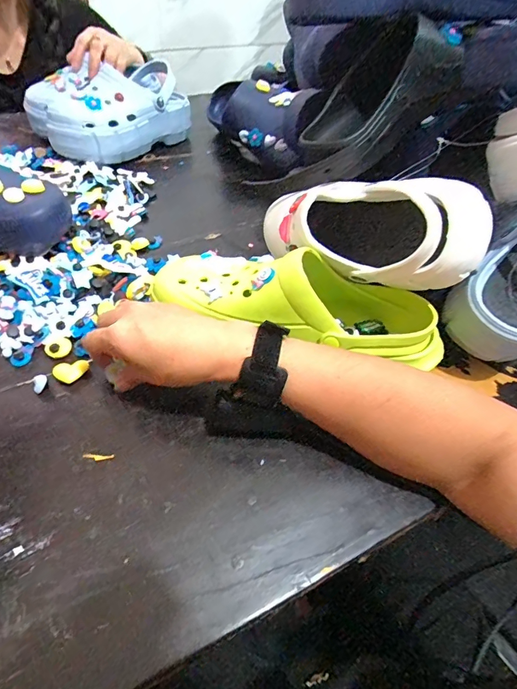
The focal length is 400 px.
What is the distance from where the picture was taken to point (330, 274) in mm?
425

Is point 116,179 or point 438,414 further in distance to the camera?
point 116,179

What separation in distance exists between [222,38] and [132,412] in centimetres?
161.9

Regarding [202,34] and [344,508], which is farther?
[202,34]

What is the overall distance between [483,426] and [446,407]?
28 mm

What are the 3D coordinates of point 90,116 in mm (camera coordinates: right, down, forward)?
(-263, -354, 633)

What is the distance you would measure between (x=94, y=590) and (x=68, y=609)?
0.062ft

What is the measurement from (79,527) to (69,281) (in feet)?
0.913

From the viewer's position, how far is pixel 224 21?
145.8 centimetres

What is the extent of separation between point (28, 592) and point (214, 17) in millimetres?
1765

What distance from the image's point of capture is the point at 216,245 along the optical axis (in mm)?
557

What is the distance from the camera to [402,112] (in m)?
0.454

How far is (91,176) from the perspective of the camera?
642 mm

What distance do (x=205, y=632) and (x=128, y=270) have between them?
0.370m

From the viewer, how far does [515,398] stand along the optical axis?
0.449m

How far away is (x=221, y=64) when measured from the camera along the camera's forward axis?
1569mm

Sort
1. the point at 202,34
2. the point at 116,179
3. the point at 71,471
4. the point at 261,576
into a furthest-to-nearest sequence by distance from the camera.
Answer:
the point at 202,34 → the point at 116,179 → the point at 71,471 → the point at 261,576

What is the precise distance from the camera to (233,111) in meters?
0.718

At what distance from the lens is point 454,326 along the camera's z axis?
16.35 inches

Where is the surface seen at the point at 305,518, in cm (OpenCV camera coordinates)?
(3.8, 14.1, 31.8)

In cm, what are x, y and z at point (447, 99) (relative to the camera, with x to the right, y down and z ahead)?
(20.4, -26.5, 45.4)

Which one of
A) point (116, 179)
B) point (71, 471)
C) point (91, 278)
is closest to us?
point (71, 471)
